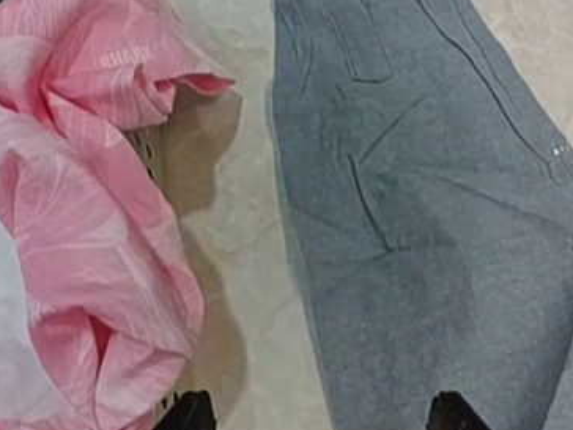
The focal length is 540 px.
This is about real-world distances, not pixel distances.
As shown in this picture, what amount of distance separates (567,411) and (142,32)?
259 mm

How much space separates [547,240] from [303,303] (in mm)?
125

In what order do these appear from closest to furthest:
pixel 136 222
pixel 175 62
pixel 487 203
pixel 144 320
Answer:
pixel 144 320, pixel 136 222, pixel 175 62, pixel 487 203

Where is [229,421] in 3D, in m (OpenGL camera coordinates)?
(-0.029, -0.103, -0.254)

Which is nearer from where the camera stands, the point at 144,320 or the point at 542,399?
the point at 144,320

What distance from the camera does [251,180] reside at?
0.295 m

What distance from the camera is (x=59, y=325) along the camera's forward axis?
159mm

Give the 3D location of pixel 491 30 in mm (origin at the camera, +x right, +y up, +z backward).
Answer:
(123, 108, -290)

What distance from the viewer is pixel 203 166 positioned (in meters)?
0.306

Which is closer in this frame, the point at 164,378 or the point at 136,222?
the point at 164,378

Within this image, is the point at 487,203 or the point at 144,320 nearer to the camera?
the point at 144,320

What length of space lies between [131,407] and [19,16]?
155 mm

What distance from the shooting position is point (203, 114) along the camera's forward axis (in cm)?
31.8

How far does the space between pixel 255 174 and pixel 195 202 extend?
38 mm

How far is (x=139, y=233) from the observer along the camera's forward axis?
189 millimetres

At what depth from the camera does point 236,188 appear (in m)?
0.296

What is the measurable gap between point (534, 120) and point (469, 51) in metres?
0.058

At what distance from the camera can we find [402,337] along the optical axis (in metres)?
0.246

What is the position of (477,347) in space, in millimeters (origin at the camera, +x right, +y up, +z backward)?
(88, -64, -236)

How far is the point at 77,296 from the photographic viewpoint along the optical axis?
151 mm

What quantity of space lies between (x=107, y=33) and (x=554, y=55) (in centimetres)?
24.4

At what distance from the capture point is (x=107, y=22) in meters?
0.217

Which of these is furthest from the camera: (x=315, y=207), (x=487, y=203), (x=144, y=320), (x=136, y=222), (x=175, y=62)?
(x=315, y=207)
